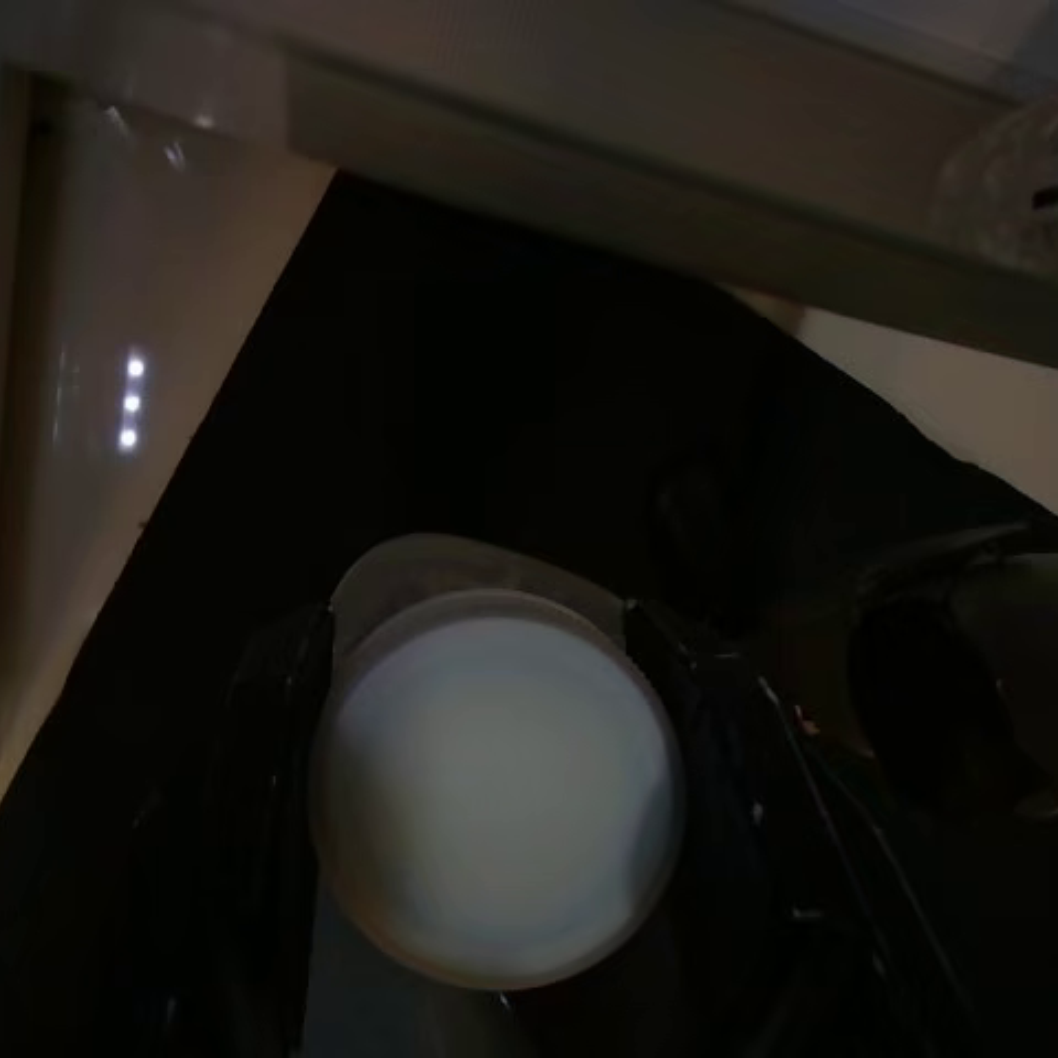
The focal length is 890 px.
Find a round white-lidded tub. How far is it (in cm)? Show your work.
Location: (499, 792)
Endpoints: (497, 589), (497, 988)
Size in the image = 988 - 589 = 399 px
True size ~ 3.8 cm
Distance from the camera = focal length * true size / size in the image = 890 * 3.8 / 399 = 8.5 cm
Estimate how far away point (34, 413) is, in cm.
56.0
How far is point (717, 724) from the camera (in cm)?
8.3
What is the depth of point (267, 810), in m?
0.073
